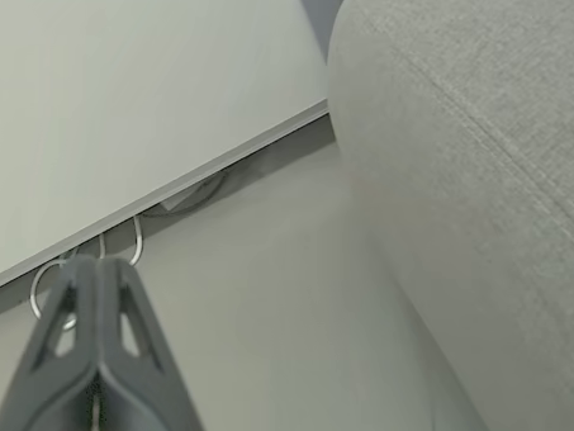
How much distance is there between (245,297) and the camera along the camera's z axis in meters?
0.754

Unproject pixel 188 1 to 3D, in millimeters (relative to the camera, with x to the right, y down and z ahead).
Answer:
(-111, -241, 703)

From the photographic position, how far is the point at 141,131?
2.535 feet

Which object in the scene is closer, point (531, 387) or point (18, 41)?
point (531, 387)

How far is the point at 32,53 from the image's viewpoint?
2.185 ft

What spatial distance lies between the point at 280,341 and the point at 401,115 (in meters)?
0.375

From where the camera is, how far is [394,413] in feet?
1.967

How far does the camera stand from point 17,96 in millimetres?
687

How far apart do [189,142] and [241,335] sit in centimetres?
26.0

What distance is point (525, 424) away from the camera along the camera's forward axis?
0.321 metres

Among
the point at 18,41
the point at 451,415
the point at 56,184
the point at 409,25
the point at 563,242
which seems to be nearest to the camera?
the point at 563,242

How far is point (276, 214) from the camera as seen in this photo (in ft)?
2.751

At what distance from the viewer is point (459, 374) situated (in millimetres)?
437

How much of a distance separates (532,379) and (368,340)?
0.377 metres

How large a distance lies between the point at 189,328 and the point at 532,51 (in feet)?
1.711

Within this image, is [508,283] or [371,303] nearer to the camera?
[508,283]

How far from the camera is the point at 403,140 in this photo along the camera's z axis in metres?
0.375

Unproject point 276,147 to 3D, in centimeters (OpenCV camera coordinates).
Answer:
(-1.8, -9.9, 93.7)

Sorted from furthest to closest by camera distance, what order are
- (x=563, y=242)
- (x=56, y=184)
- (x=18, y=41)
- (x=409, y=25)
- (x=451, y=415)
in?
1. (x=56, y=184)
2. (x=18, y=41)
3. (x=451, y=415)
4. (x=409, y=25)
5. (x=563, y=242)

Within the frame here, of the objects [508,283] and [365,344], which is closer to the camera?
[508,283]

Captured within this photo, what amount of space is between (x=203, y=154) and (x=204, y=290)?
181 millimetres

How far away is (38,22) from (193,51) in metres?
0.184

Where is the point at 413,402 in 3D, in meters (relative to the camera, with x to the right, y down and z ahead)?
(0.110, 0.169, 0.603)
